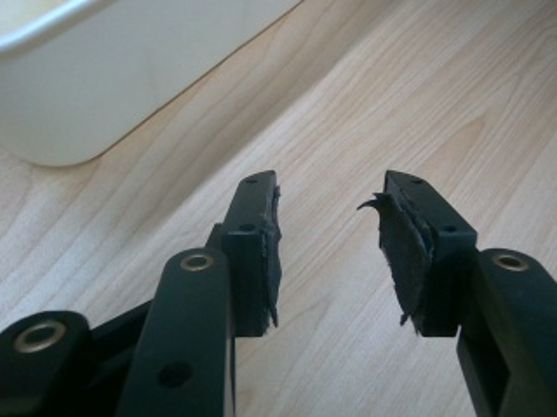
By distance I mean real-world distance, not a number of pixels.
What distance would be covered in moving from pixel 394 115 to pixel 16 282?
0.190 metres

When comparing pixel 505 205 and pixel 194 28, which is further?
pixel 505 205

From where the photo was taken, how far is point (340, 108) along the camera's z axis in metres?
0.201

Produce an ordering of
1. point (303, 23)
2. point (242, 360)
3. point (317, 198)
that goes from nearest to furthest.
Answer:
1. point (242, 360)
2. point (317, 198)
3. point (303, 23)

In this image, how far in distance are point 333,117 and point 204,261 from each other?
14.2 centimetres

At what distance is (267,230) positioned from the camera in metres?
0.082

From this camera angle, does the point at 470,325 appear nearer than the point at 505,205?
Yes

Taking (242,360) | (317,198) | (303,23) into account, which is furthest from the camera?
(303,23)

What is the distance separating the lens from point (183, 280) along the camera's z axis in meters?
0.072

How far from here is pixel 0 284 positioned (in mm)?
151

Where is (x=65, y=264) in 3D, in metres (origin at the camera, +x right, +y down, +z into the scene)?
(-0.085, 0.023, 0.156)

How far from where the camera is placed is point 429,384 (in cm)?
15.7

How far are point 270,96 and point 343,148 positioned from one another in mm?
47

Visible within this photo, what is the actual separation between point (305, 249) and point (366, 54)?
0.407ft

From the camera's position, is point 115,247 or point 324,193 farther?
point 324,193

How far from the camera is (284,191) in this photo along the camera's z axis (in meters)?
0.180

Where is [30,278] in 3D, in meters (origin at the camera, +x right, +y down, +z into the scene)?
(-0.096, 0.027, 0.153)

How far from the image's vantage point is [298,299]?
0.534 feet

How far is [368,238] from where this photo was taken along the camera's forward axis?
0.579 ft

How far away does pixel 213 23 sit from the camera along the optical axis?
166mm

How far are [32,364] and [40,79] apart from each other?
9.3 cm

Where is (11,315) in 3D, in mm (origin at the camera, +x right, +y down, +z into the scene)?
(-100, 40, 147)

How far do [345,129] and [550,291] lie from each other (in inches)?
5.78
